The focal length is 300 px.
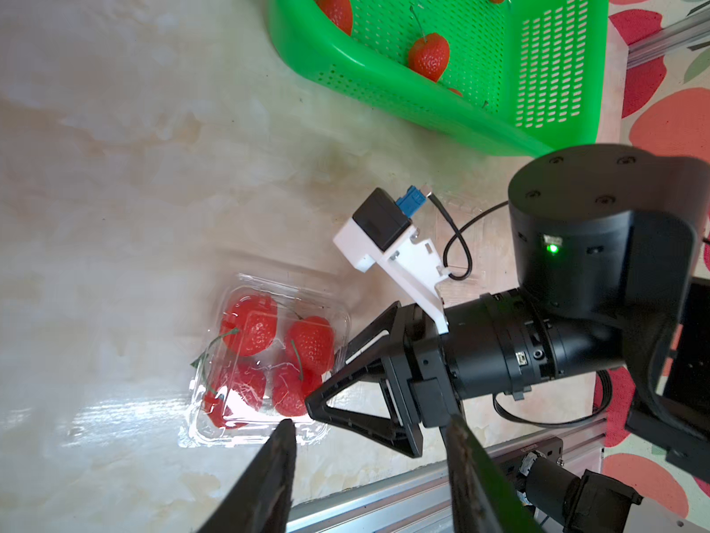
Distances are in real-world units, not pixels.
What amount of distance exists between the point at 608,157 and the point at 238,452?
292 mm

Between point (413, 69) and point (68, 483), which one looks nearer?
point (68, 483)

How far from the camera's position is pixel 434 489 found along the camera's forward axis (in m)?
0.352

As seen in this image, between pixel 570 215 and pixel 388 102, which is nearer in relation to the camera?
pixel 570 215

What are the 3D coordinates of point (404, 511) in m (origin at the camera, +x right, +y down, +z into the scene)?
(0.055, 0.253, 0.330)

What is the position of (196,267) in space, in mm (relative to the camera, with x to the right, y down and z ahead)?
(-112, 0, 216)

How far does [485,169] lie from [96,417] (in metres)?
0.421

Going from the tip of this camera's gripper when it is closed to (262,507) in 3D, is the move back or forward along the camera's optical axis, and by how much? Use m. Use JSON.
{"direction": "back", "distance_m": 0.027}

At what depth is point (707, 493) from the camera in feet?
1.597

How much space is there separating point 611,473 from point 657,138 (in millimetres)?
652

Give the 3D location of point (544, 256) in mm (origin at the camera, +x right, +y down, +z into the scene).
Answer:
(83, -4, 127)

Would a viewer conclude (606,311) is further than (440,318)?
No

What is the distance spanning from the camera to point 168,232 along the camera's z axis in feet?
0.679

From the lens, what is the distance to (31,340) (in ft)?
0.581

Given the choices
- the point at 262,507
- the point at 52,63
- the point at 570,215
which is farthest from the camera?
the point at 52,63

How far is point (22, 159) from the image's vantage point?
172mm

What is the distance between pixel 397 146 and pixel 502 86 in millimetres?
189

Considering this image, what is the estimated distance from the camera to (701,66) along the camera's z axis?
54.0 centimetres

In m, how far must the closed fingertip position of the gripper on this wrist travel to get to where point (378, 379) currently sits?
0.086

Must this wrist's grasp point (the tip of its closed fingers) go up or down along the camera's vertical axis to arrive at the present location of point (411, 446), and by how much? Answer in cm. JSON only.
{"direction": "down", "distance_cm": 4.5}

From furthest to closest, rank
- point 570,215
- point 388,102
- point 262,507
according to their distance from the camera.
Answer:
point 388,102 > point 570,215 > point 262,507

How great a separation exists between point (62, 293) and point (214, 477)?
0.156 meters

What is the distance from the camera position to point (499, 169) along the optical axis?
15.10 inches

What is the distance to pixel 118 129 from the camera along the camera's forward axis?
19.1cm

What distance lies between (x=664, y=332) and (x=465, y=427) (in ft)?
0.315

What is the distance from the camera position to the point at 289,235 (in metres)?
0.248

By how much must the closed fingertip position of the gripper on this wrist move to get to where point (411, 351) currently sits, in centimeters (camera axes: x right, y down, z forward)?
(2.9, -0.2, 7.9)
